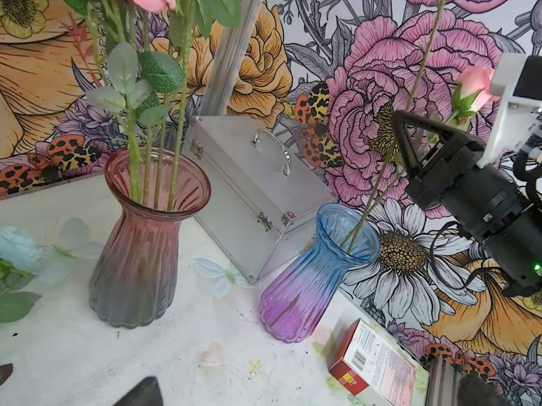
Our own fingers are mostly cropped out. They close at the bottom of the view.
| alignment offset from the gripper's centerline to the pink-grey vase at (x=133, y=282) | left: 0.213 m, then down: 0.130 m |
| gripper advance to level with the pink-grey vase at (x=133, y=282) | 0.227 m |
